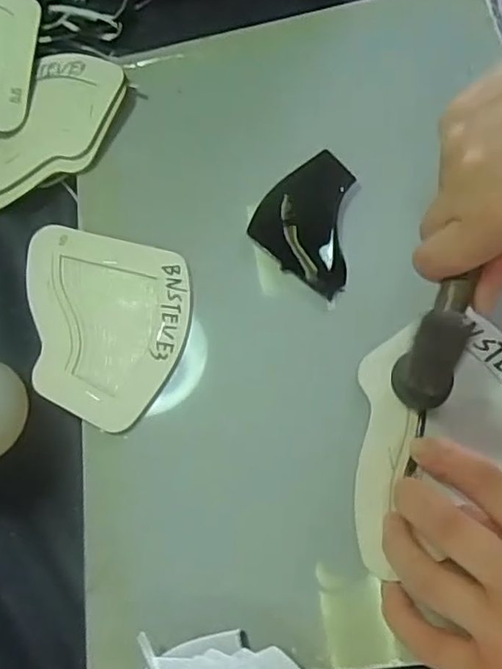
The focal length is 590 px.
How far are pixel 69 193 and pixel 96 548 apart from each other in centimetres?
24.0

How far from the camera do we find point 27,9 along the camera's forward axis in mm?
439

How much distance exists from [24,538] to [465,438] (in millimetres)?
248

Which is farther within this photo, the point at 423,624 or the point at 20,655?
the point at 20,655

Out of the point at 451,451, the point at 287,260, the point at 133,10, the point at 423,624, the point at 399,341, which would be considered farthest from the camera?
the point at 133,10

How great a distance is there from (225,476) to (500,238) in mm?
186

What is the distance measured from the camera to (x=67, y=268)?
0.368 m

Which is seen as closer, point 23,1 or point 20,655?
point 20,655

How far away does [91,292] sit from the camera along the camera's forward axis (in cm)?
36.0

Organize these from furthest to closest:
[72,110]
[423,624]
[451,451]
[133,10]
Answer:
[133,10], [72,110], [451,451], [423,624]

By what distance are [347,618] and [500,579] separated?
8.7 centimetres

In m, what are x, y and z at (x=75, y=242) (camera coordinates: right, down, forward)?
(-0.112, -0.059, 0.373)

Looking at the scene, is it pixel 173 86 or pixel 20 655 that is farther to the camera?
pixel 173 86

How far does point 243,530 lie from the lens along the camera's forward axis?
315 mm

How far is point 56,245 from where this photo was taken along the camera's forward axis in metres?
0.373

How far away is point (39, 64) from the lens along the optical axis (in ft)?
1.426

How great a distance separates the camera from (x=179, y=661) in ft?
0.876

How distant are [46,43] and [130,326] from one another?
245 mm

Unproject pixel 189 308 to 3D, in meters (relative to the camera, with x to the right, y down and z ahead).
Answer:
(-0.036, -0.015, 0.343)

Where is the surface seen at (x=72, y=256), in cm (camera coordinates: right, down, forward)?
(-11.3, -5.0, 37.0)

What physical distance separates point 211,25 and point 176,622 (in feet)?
1.287

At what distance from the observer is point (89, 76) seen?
41.1cm

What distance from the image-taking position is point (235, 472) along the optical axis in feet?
1.071
